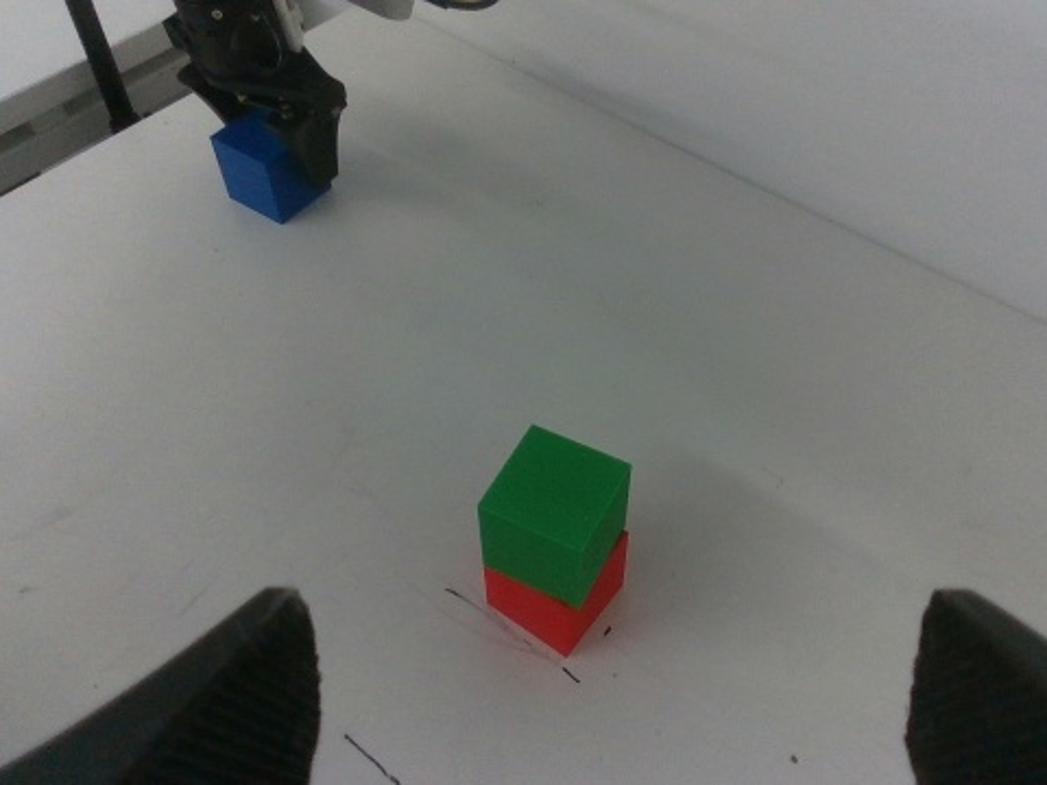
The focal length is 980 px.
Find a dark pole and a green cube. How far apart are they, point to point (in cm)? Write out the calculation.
Dark pole: pixel (94, 33), depth ≈ 77.0 cm
Green cube: pixel (555, 500), depth ≈ 41.6 cm
Offset in the image plane ≈ 48.3 cm
Depth offset = 77.0 - 41.6 = 35.4 cm
Distance = √(offset in the image plane² + depth offset²) = √(48.3² + 35.4²) = 59.9 cm
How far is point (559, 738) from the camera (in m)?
0.451
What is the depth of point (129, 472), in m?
0.543
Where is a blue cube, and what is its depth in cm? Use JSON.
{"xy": [265, 182], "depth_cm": 64.7}
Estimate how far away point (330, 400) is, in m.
0.577
